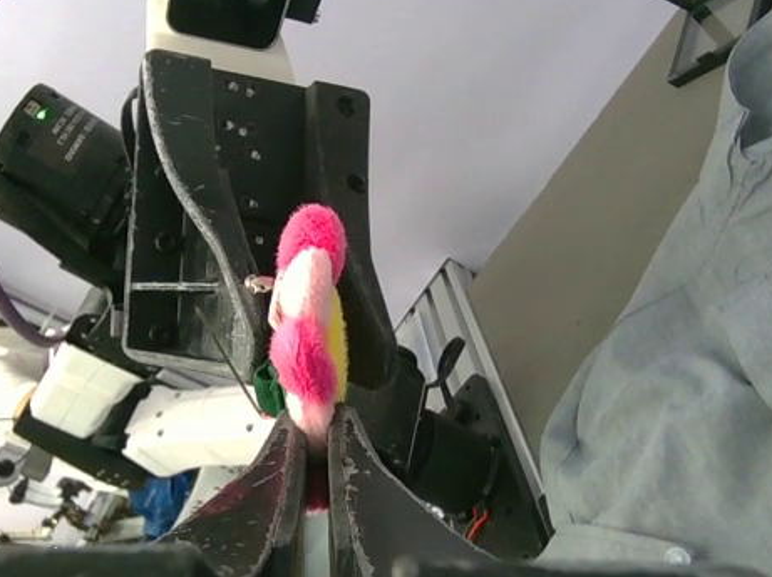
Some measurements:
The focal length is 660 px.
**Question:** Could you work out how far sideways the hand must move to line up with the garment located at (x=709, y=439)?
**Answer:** Right 181 millimetres.

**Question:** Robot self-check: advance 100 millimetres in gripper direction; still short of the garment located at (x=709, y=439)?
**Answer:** No.

